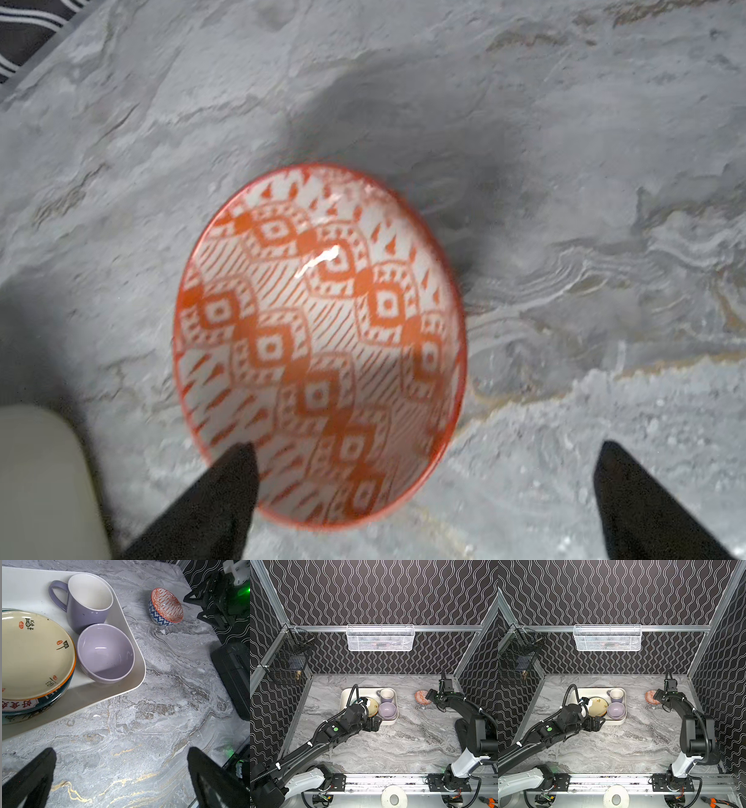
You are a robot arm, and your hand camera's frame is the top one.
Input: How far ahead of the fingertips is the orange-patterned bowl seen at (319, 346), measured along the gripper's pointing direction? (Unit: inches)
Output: 3.4
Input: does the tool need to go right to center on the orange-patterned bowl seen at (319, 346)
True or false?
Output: False
